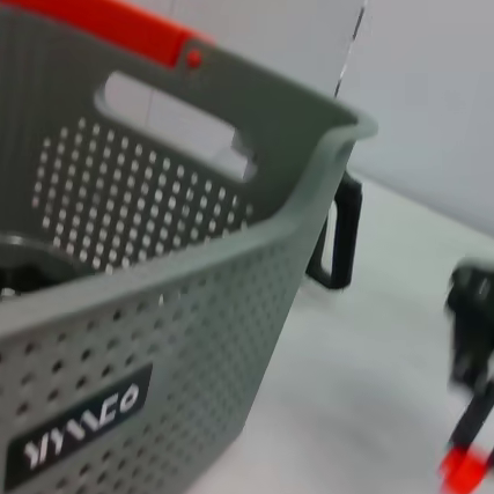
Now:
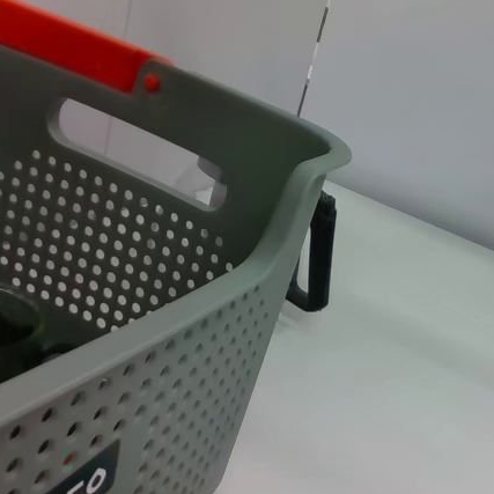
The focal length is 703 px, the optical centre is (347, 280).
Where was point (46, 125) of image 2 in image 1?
[93, 95]
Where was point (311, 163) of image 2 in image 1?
[339, 132]
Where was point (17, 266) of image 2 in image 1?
[59, 227]
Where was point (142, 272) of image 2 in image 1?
[176, 236]
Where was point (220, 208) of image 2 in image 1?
[251, 181]
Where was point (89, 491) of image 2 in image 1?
[122, 407]
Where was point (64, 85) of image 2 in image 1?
[112, 59]
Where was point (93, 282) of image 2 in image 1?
[129, 245]
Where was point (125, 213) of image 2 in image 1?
[162, 180]
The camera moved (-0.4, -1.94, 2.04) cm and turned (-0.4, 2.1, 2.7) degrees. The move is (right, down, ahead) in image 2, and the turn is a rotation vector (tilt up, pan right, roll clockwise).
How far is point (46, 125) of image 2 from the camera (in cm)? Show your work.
Match in image 1: (93, 95)
Lens distortion: small
With the camera's turn undone = (93, 95) rotated by (0.4, -2.1, -2.7) degrees = (54, 100)
Parallax in y = 100 − 125 = -25 px
Pixels from centre = 100 − 280 = -180 px
Depth = (focal length × move down − pixels from centre × move ahead) ÷ parallax = (703 × (-1.94) − (-180) × 2.04) ÷ (-25) = (-1363.82 − (-367.2)) ÷ (-25) = -996.62 ÷ (-25) = 39.9 cm
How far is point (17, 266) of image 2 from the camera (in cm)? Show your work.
Match in image 1: (59, 227)
Lens distortion: small
With the camera's turn undone = (59, 227) rotated by (0.4, -2.1, -2.7) degrees = (26, 236)
Parallax in y = 236 − 266 = -30 px
Pixels from centre = 236 − 280 = -44 px
Depth = (focal length × move down − pixels from centre × move ahead) ÷ parallax = (703 × (-1.94) − (-44) × 2.04) ÷ (-30) = (-1363.82 − (-89.76)) ÷ (-30) = -1274.06 ÷ (-30) = 42.5 cm
